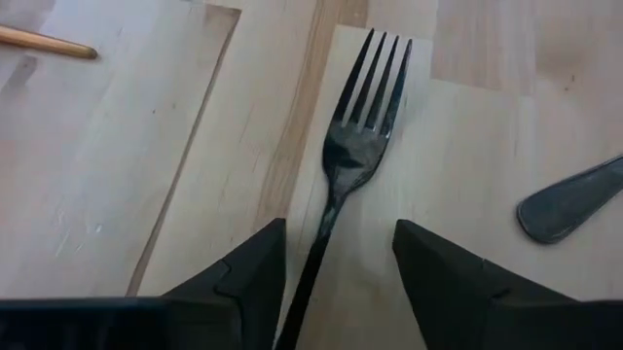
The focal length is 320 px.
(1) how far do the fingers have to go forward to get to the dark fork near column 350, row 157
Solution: 1 centimeter.
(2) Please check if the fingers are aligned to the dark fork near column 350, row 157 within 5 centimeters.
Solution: Yes.
